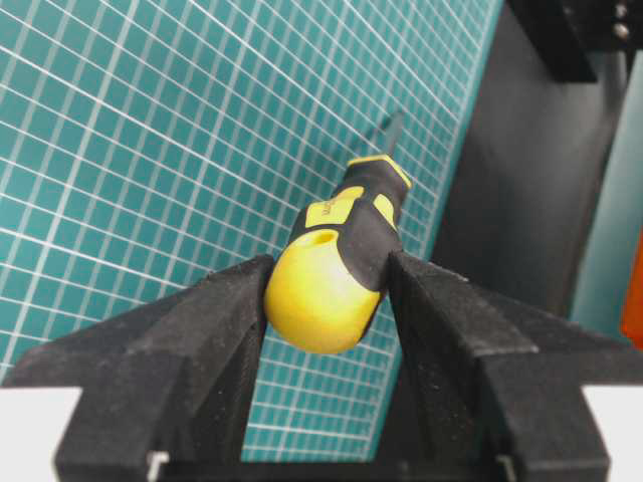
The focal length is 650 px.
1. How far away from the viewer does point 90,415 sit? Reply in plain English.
Maybe 7.8 cm.
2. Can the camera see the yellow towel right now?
Nope.
